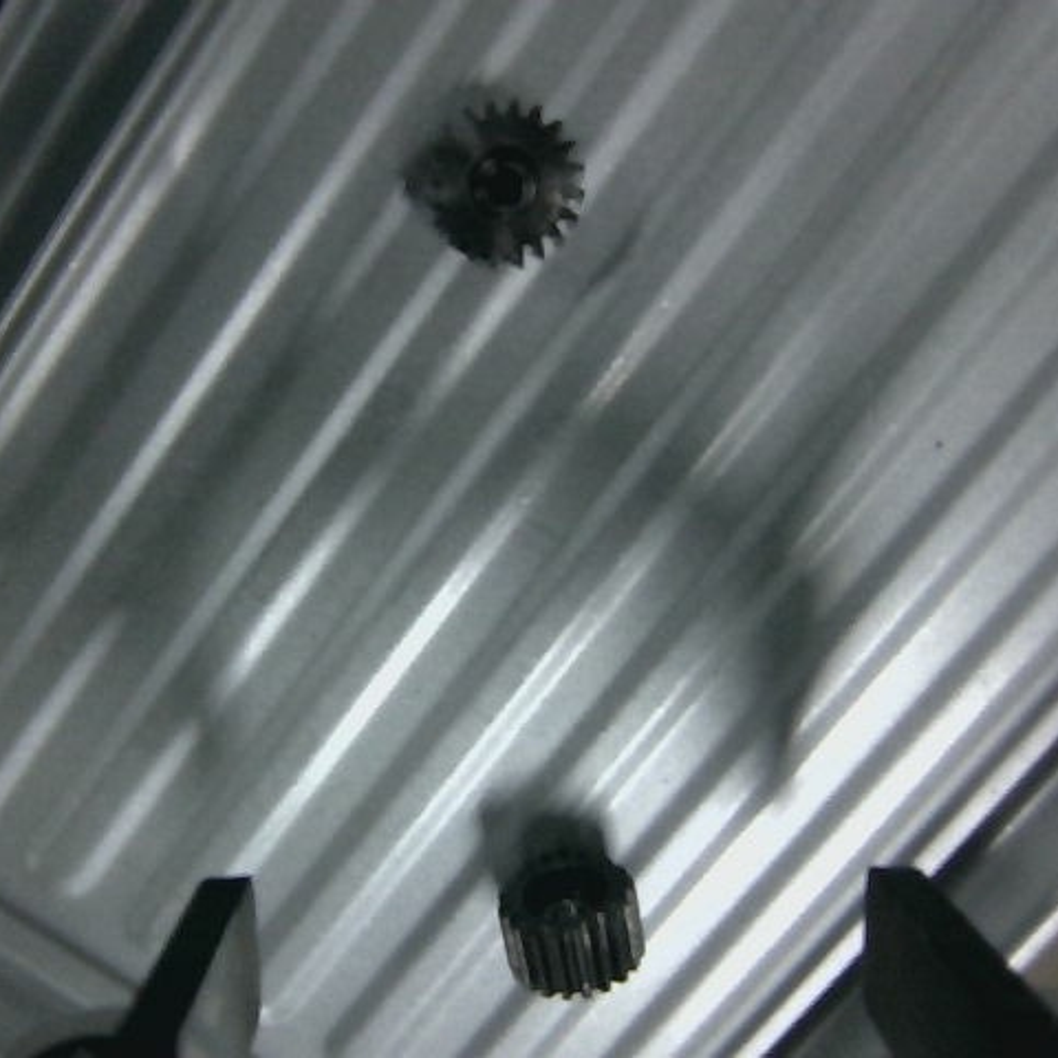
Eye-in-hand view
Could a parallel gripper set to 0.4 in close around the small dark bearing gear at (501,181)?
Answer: no
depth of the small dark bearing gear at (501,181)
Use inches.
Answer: About 5.3 in from the camera.
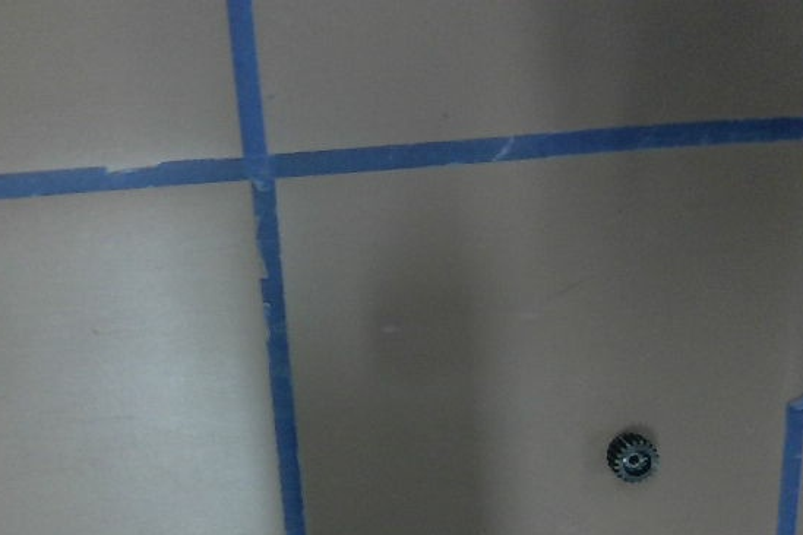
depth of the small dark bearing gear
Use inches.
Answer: About 12.5 in from the camera.
